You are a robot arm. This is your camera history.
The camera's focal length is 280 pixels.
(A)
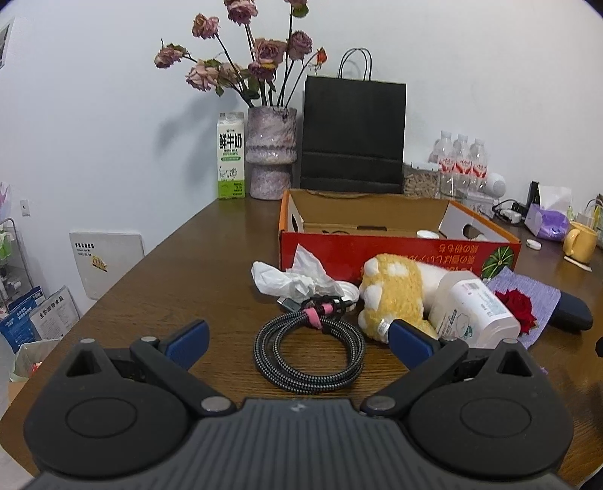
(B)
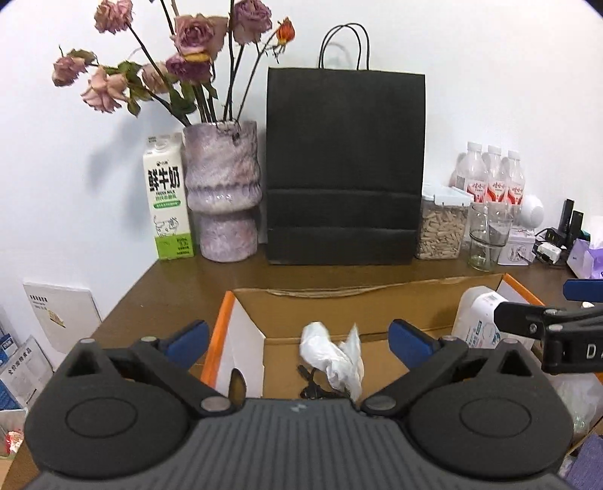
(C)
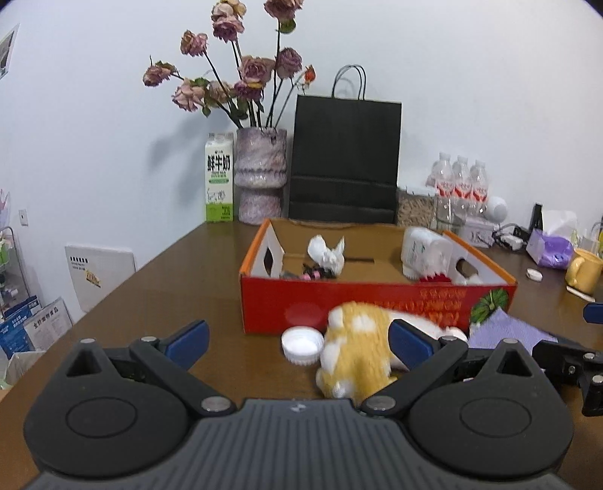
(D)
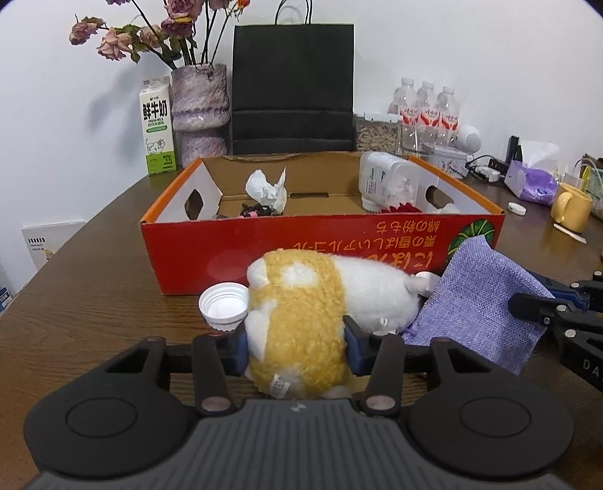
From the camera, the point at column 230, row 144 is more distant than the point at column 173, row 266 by 0.409 metres.
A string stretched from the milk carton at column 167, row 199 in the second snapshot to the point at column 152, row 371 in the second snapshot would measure 0.452 metres.
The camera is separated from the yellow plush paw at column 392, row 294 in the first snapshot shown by 0.224 metres.
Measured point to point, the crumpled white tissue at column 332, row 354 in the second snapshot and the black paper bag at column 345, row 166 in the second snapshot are 0.299 metres apart.
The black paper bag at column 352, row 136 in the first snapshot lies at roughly 0.643 metres from the camera.
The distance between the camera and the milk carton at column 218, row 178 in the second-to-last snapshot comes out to 0.680 metres.
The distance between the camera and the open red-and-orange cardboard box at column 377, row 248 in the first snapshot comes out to 0.296 metres.
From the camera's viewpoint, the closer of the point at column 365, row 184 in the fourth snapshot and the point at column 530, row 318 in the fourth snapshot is the point at column 530, row 318 in the fourth snapshot.
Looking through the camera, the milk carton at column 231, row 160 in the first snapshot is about 0.696 metres away.
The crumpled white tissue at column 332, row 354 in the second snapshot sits 0.229 metres from the camera.
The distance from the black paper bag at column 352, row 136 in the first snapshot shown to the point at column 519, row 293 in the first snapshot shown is 0.536 metres.
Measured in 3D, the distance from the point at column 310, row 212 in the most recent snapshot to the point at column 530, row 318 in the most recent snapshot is 0.299 metres.
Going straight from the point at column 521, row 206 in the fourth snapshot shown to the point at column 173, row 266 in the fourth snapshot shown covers 0.596 metres.
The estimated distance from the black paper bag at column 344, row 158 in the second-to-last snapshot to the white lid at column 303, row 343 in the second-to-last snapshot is 0.491 metres.
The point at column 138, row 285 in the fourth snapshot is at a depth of 0.242 metres.
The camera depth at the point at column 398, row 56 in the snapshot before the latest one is 0.610 metres.
